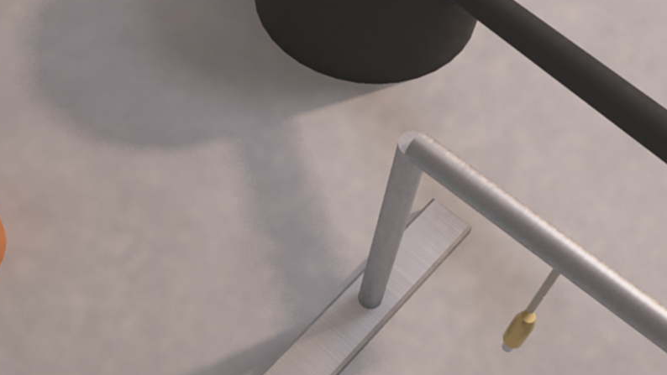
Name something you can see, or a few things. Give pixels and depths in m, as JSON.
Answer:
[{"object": "plug", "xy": [518, 330], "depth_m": 0.383}]

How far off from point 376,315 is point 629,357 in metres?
0.149

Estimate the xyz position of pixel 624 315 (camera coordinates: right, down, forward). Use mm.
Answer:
(109, 48, 324)

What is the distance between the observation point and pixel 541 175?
559 mm

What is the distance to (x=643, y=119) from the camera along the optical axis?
1.436 feet

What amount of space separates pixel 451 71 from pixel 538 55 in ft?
0.406

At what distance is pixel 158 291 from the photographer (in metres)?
0.493

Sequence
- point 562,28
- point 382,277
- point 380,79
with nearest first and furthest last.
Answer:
point 382,277
point 380,79
point 562,28

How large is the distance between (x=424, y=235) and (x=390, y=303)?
0.050 metres

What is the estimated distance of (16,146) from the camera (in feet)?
1.761

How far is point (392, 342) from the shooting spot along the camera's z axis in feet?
1.605

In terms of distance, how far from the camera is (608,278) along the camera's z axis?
326mm

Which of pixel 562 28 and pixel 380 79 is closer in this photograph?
pixel 380 79

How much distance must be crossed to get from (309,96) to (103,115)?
13.5 cm

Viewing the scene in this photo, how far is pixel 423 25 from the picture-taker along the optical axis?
1.781ft

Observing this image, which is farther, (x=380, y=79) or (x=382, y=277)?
(x=380, y=79)

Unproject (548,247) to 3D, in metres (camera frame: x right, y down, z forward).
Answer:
(0.083, 0.023, 0.333)

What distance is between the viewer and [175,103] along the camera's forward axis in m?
0.565
